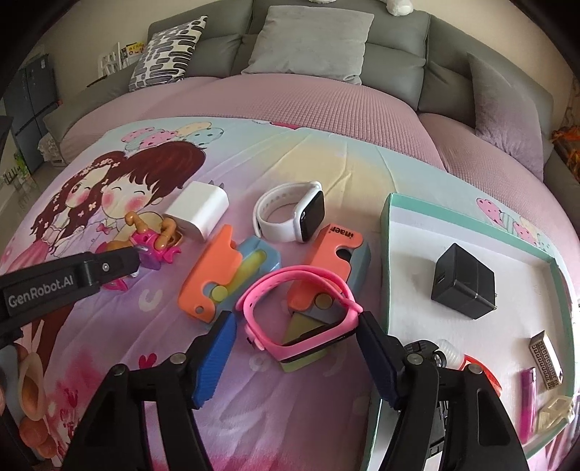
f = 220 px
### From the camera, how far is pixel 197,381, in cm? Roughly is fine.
7 cm.

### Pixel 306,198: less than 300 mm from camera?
Yes.

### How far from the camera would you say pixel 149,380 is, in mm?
63 mm.

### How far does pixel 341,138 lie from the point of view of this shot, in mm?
288 mm.

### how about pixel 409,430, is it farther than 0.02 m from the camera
Yes.

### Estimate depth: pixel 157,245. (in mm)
143 mm.

